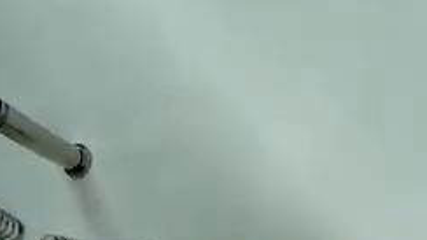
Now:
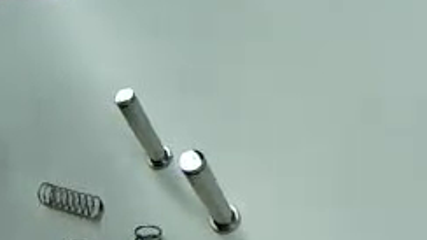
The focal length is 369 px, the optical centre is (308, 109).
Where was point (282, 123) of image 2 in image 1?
[235, 113]
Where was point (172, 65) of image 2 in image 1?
[107, 10]
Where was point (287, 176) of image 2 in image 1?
[233, 208]
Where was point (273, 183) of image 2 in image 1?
[213, 217]
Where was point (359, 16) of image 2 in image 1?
out of view
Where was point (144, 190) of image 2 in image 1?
[61, 205]
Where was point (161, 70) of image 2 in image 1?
[94, 18]
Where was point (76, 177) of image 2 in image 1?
out of view
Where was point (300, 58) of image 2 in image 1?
out of view
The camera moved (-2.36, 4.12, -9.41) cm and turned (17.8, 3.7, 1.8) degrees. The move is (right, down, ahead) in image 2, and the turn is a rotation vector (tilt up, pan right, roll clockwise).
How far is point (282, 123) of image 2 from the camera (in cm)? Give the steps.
Match in image 1: (235, 113)
Lens distortion: small
Corrected for the turn = (235, 113) rotated by (-17.8, -3.7, -1.8) degrees = (207, 236)
Disparity in y = 236 - 123 = 113 px
Pixels from centre = 236 - 109 = 127 px
Depth = (focal length × move down - pixels from centre × move ahead) / disparity = (369 × 4.12 - 127 × (-9.41)) / 113 = (1520.28 - (-1195.07)) / 113 = 2715.35 / 113 = 24.0 cm
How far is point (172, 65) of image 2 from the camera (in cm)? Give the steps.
Match in image 1: (107, 10)
Lens distortion: too large to triangulate
Depth by eye ≈ 29.0 cm
